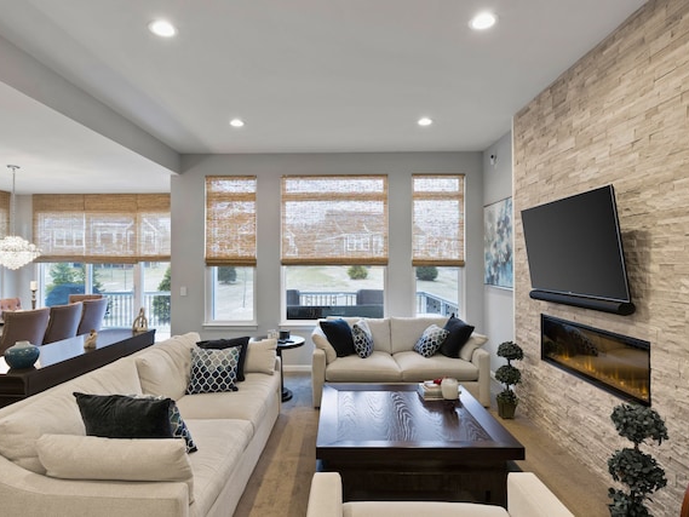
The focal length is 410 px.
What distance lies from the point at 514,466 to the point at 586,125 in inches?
95.2

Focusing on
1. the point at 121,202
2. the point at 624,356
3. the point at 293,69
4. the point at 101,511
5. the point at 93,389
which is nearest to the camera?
the point at 101,511

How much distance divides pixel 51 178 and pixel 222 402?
4.83m

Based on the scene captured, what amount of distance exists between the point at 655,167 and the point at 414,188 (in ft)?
11.1

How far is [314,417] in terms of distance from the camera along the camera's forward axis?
389cm

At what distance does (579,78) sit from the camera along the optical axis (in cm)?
304

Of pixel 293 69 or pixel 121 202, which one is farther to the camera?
pixel 121 202

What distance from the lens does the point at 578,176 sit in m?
3.07

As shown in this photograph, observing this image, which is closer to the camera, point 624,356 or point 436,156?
point 624,356

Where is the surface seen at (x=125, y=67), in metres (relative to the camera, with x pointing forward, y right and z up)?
(3.03, -1.65, 1.44)

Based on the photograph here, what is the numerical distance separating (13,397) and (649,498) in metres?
3.88

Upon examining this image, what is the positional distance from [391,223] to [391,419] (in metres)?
3.18

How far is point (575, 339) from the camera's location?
125 inches

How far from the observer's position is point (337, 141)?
500cm

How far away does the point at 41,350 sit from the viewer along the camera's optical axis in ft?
11.1

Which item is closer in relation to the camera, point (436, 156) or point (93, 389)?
point (93, 389)

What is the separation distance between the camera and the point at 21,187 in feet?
20.8

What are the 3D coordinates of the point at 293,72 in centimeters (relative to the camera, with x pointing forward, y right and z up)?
(316, -40, 145)

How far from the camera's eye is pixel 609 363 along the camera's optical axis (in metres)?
2.80

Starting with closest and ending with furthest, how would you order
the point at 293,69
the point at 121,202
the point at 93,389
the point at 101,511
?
the point at 101,511
the point at 93,389
the point at 293,69
the point at 121,202

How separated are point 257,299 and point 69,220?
157 inches

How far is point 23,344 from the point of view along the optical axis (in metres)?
2.74

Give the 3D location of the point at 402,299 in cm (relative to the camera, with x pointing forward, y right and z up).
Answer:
(557, 79, -56)
